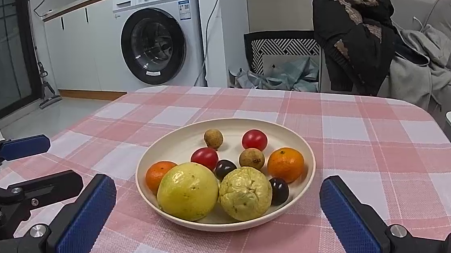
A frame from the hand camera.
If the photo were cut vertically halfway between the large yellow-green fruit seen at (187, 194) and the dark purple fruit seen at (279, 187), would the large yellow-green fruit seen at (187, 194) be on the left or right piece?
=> left
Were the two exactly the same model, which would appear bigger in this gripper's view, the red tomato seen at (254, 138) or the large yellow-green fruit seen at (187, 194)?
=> the large yellow-green fruit
